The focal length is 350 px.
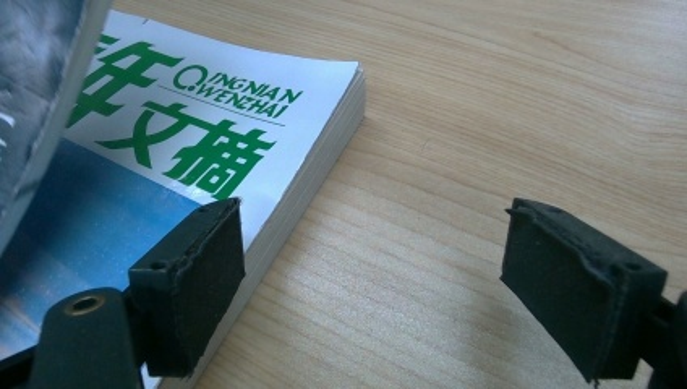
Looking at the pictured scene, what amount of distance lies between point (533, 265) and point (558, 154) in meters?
0.080

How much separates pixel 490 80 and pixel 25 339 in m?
0.188

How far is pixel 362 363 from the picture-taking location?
10.9 centimetres

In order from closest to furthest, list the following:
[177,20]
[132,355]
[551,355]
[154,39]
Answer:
[132,355] → [551,355] → [154,39] → [177,20]

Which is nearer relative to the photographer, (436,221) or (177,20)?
(436,221)

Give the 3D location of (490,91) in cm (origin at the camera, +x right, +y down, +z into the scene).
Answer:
(6.7, -4.7, 15.8)

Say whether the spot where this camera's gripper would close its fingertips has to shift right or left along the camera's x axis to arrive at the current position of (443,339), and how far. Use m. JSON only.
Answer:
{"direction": "right", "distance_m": 0.023}

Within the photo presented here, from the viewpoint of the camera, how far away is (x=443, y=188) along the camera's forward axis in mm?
136

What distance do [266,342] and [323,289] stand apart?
25 millimetres

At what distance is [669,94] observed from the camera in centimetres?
14.8

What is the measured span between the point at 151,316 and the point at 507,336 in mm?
100

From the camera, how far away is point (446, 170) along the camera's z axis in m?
0.140

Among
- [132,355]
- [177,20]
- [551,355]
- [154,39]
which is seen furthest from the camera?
[177,20]

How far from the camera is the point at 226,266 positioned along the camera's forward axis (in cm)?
8.0

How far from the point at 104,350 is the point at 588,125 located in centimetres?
17.3

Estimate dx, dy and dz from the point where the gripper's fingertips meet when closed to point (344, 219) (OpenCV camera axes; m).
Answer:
(-0.008, 0.001, 0.021)

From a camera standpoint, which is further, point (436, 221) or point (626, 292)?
point (436, 221)

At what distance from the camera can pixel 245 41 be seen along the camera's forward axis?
191mm

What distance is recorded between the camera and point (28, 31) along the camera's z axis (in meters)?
0.103

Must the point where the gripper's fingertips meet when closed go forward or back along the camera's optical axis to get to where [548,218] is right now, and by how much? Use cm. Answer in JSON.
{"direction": "back", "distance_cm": 3.6}

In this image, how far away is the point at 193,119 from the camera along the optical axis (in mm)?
136

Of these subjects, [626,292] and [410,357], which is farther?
[410,357]

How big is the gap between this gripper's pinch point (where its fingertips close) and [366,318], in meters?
0.032

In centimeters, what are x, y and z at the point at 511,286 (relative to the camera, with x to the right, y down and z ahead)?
(4.3, 2.3, 9.0)

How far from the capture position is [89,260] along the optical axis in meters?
0.108

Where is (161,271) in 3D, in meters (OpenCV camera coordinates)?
(-0.031, 0.013, 0.060)

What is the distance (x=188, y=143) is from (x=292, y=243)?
0.176 feet
